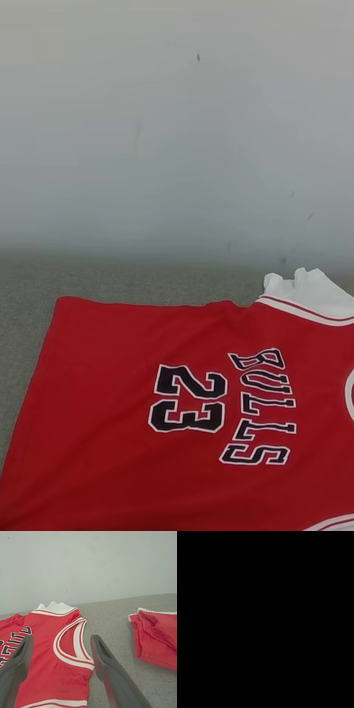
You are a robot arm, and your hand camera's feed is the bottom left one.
Prompt: the depth at the spot at pixel x=134, y=573?
Response: Approximately 59.8 cm.

Prompt: Tell me the distance from the camera to the spot at pixel x=64, y=698.
Response: Approximately 20.5 cm.

Prompt: Camera-to-spot at pixel x=53, y=643 range?
Response: Approximately 30.4 cm.

Prompt: Does the spot at pixel x=51, y=545 lie farther from the camera than the spot at pixel x=15, y=680? Return a boolean.
Response: True

